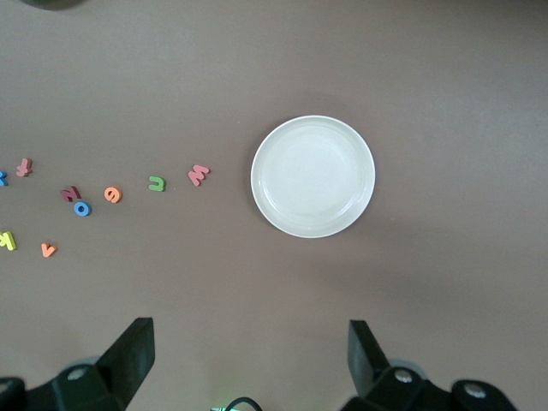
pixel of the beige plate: <312, 175>
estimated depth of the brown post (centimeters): no brown post visible
